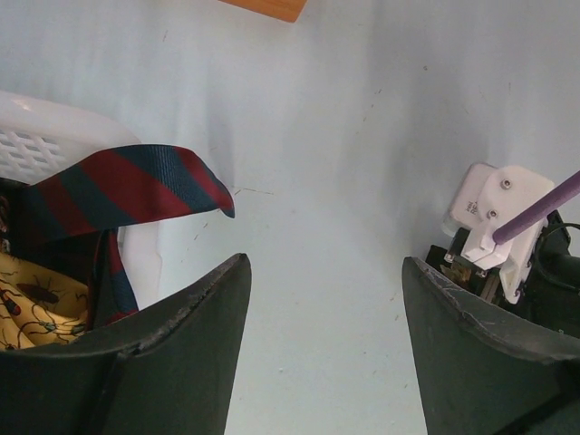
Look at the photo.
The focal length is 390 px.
Say whether the arm needs to shift left or right to align with the fabric at column 17, row 305.
left
